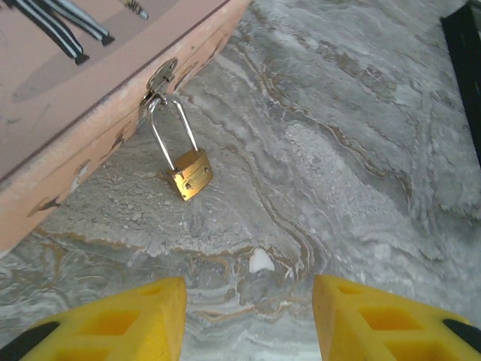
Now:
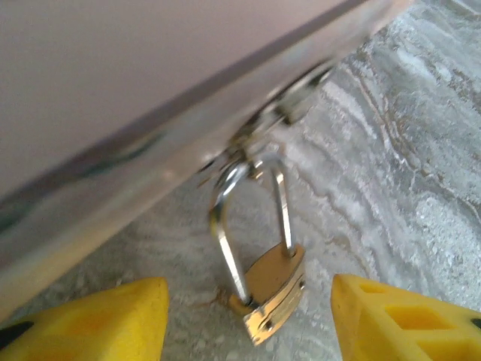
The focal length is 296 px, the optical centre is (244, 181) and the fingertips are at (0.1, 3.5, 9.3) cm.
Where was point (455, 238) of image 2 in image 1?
[315, 147]
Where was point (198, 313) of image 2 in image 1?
[147, 181]
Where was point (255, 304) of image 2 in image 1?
[177, 171]
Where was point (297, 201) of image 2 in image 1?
[202, 127]
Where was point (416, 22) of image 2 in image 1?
[290, 10]
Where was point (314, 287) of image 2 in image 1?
[214, 172]
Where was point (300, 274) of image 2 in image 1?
[204, 162]
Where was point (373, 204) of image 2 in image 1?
[254, 128]
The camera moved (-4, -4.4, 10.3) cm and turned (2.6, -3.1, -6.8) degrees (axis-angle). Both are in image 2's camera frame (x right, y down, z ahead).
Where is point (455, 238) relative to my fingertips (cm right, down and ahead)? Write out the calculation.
Same point in image 1: (315, 147)
Lens distortion: small
Corrected for the turn = (315, 147) rotated by (-2.6, 3.1, 6.8) degrees = (335, 170)
Shift in x = 335 − 455 = -120 px
Pixels from centre = 335 − 244 = 91 px
Depth = (focal length × move right − pixels from centre × move ahead) / shift = (296 × (-4) − 91 × 10.3) / (-120) = (-1184 − 937.3) / (-120) = -2121.3 / (-120) = 17.7 cm
Right of the camera ≈ 12.8 cm
Down from the camera ≈ 3.5 cm
From the fingertips = (right, down, depth) − fingertips = (12.8, 3.5, 17.7) − (0.1, 3.5, 9.3) = (12.7, 0.0, 8.4) cm
Between the fingers? no
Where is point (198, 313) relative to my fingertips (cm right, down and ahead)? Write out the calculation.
Same point in image 1: (147, 181)
Lens distortion: small
Corrected for the turn = (147, 181) rotated by (-2.6, 3.1, 6.8) degrees = (164, 184)
Shift in y = 184 − 313 = -129 px
Pixels from centre = 184 − 181 = 3 px
Depth = (focal length × move down − pixels from centre × move ahead) / shift = (296 × (-4.4) − 3 × 10.3) / (-129) = (-1302.4 − 30.9) / (-129) = -1333.3 / (-129) = 10.3 cm
Right of the camera = (x − centre x) × depth / focal length = (198 − 244) × 10.3 / 296 = -1.6 cm
Down from the camera = (y − centre y) × depth / focal length = (313 − 181) × 10.3 / 296 = 4.6 cm
From the fingertips = (right, down, depth) − fingertips = (-1.6, 4.6, 10.3) − (0.1, 3.5, 9.3) = (-1.7, 1.1, 1.0) cm
Between the fingers? maybe
